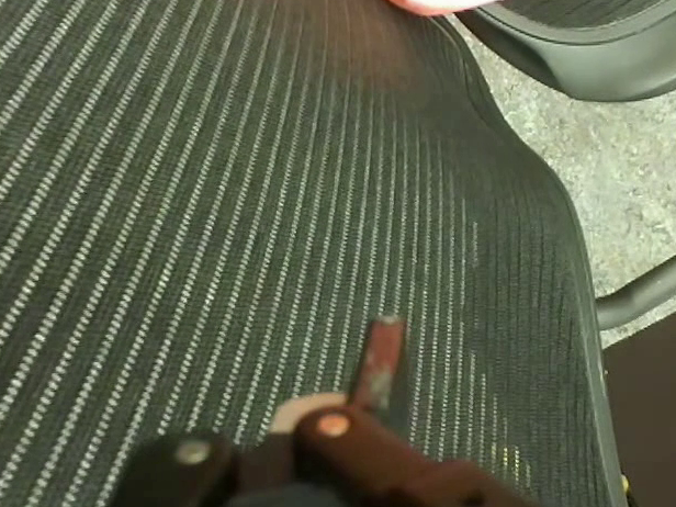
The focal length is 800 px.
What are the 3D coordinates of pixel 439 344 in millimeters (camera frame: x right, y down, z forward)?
(49, 44, 388)

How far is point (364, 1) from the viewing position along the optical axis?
53.2cm

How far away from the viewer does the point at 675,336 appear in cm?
146.0

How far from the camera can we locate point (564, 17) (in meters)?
0.68

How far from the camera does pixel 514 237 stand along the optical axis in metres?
0.49

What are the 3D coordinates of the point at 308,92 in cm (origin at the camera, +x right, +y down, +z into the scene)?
(-1.4, -8.1, 40.9)

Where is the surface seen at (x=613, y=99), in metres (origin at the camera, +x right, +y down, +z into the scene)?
(0.241, -0.136, 0.677)

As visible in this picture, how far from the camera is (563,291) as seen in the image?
0.50 metres

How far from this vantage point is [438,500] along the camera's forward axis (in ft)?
0.30

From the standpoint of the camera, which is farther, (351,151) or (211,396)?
(351,151)

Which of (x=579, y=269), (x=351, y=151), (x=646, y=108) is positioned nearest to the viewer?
(x=351, y=151)

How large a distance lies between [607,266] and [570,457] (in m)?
1.03

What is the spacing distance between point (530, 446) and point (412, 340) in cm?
9.9

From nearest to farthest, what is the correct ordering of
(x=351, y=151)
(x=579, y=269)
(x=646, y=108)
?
1. (x=351, y=151)
2. (x=579, y=269)
3. (x=646, y=108)

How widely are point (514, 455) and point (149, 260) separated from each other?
210 millimetres

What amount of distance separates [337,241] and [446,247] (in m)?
0.09

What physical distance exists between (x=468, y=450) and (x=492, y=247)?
137 millimetres

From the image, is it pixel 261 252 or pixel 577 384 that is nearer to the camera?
pixel 261 252

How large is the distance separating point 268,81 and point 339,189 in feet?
0.20

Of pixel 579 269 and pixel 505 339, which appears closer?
pixel 505 339

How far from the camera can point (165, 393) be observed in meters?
0.27

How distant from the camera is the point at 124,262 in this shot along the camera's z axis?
279 millimetres

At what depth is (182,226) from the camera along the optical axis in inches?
11.99
